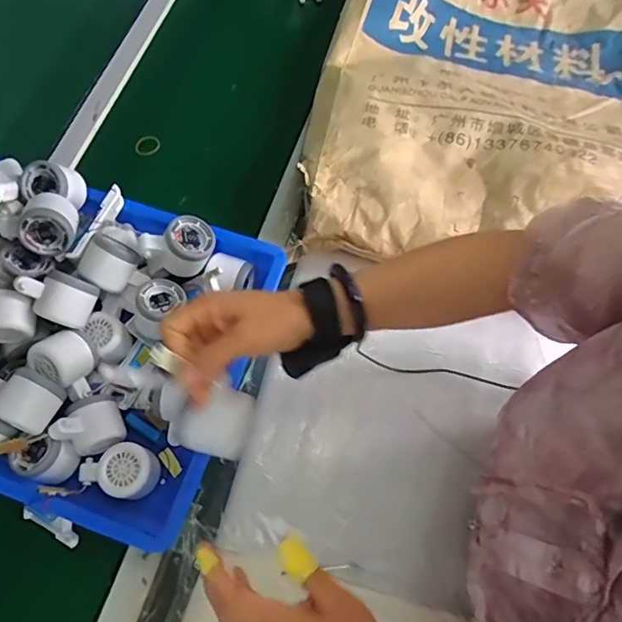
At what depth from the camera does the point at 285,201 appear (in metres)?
0.712

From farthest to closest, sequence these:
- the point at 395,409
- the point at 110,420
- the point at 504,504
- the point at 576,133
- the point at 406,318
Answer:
1. the point at 576,133
2. the point at 395,409
3. the point at 110,420
4. the point at 406,318
5. the point at 504,504

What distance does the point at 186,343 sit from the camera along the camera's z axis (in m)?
0.376

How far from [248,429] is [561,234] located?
0.289 metres

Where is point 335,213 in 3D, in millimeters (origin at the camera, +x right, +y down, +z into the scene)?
(29, -119, 616)

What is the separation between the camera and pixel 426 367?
613 mm

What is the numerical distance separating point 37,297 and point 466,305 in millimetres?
446

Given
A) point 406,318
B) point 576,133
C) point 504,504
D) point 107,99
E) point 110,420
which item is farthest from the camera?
point 107,99

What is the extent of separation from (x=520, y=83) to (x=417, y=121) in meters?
0.222

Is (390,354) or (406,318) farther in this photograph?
(390,354)

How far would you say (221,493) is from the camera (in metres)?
0.554

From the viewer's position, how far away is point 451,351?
2.042 feet

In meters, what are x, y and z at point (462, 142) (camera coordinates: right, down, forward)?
(0.194, -0.215, 0.650)

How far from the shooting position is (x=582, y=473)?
0.307 m

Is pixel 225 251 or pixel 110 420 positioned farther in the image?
pixel 225 251

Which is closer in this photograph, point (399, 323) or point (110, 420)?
point (399, 323)

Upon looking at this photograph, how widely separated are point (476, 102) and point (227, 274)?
15.91 inches

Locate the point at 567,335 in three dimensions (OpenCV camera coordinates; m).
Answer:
(0.202, 0.021, 0.398)

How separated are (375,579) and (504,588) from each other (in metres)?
0.230

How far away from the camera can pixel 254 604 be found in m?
0.330

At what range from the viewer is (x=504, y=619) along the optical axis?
0.317 metres

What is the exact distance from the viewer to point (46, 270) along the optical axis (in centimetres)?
55.7

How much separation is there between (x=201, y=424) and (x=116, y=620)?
11.62 inches
